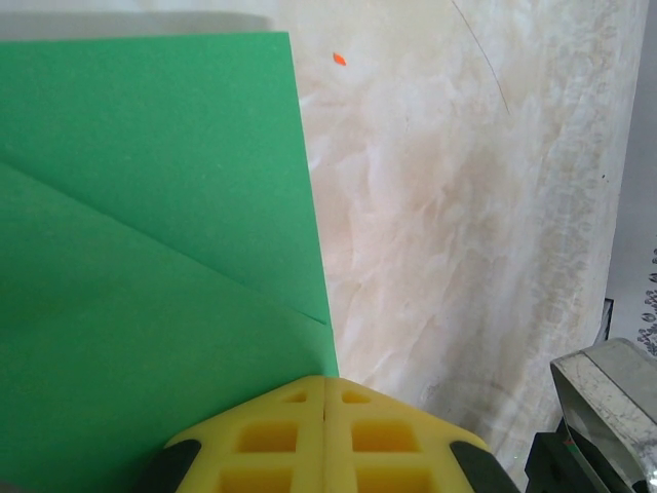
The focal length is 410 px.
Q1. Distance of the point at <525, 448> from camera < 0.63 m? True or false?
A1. true

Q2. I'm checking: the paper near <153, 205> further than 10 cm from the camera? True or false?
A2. false

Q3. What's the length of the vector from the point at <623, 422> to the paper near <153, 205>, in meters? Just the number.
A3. 0.111

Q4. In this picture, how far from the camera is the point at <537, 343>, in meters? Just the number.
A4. 0.265

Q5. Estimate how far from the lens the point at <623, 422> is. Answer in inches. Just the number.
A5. 3.6

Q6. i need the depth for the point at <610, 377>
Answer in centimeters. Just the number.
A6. 10.3

